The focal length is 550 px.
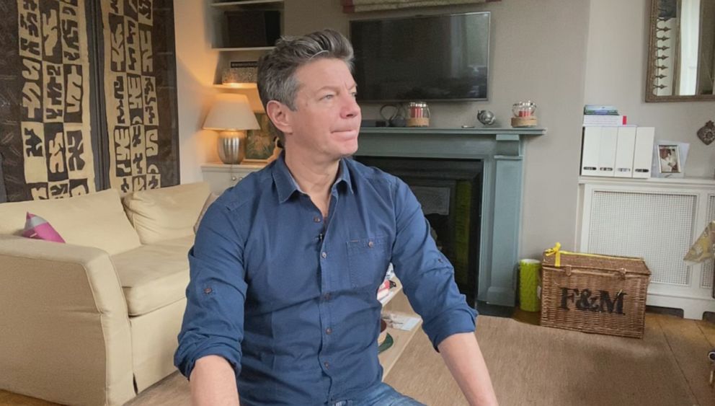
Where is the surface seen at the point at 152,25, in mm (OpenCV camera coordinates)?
(-1389, -1201, 3752)

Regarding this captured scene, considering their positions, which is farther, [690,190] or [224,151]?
[224,151]

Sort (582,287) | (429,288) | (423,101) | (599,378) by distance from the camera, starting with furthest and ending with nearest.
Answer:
(423,101)
(582,287)
(599,378)
(429,288)

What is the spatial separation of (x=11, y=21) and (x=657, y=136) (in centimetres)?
359

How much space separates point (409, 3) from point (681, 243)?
212 centimetres

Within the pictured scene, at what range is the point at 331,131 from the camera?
1.12 metres

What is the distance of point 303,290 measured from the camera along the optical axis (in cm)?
111

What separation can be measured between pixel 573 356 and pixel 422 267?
1.82 meters

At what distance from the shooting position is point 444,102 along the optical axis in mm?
3443

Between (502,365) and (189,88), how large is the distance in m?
2.92

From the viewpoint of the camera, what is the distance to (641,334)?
2.88m

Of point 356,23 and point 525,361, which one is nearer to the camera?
point 525,361

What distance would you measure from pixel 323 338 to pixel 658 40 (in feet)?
9.97

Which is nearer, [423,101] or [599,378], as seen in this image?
[599,378]

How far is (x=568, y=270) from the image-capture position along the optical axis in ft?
9.59

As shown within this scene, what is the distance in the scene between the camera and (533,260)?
330cm

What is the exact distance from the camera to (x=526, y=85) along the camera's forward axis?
3.26m

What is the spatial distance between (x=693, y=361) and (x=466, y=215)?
141 cm

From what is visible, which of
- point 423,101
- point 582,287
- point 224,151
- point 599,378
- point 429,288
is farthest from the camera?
point 224,151

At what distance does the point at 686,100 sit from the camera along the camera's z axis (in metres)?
3.22

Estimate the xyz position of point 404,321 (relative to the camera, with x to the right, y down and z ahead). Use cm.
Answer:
(21, 53, 248)

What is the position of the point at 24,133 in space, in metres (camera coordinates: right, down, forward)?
(-1.71, -0.36, 2.84)

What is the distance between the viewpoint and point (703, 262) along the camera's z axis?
3084 mm
